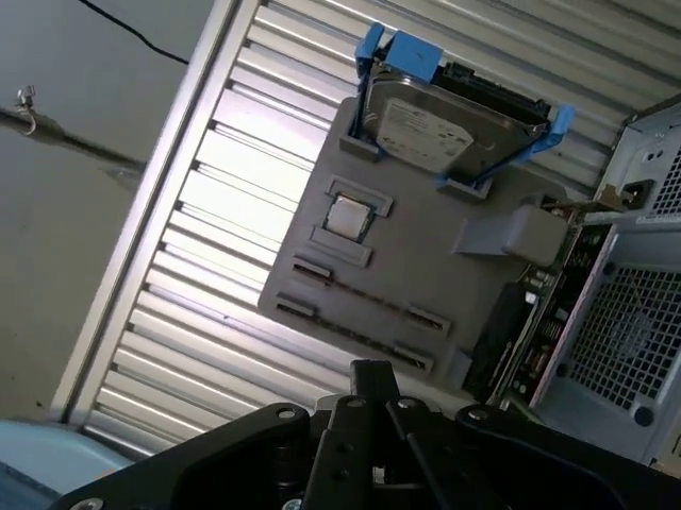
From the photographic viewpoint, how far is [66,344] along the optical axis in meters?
1.175

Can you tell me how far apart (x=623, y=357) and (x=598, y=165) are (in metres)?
0.195

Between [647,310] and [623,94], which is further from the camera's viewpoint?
[623,94]

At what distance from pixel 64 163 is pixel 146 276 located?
1004 mm

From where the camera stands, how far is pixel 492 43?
371 mm

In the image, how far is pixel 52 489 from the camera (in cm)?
35.2

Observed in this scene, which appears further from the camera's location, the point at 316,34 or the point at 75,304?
the point at 75,304

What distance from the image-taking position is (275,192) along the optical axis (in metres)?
0.376

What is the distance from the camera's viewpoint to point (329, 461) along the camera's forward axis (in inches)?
3.28

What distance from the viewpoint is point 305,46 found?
37.2cm

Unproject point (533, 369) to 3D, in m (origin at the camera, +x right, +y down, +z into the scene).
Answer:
(0.156, 0.089, 0.339)

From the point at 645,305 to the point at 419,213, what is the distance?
6.96 inches

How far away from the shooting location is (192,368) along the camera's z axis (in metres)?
0.382

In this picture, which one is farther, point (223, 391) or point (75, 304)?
point (75, 304)

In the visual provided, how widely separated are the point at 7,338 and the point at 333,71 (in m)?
1.303

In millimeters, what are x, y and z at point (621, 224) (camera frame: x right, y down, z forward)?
(211, -27, 313)

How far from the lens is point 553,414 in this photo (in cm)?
29.7
